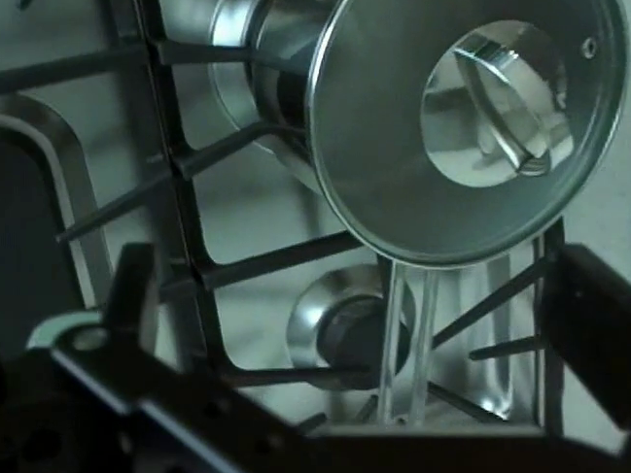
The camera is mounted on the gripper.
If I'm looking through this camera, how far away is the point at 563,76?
I'd estimate 35.6cm.
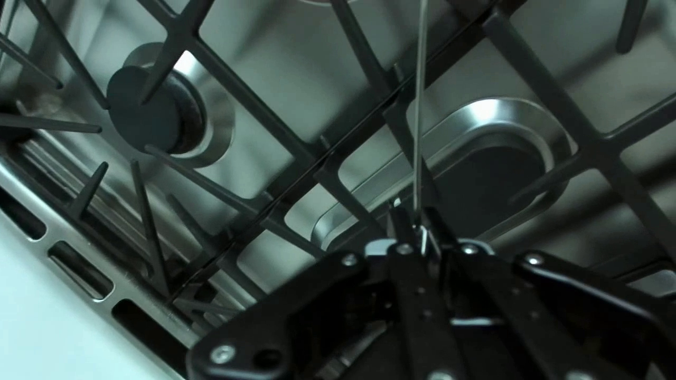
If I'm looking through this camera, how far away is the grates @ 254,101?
I'd estimate 27.0cm.
